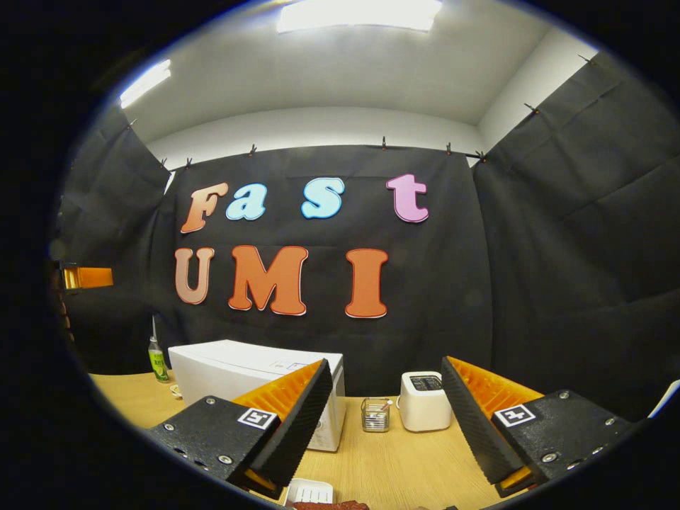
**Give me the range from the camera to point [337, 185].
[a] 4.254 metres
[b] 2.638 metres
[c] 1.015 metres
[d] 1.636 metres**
c

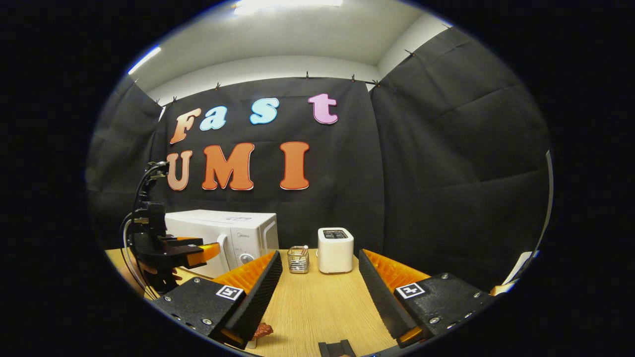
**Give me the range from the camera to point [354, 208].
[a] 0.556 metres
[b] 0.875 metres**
b

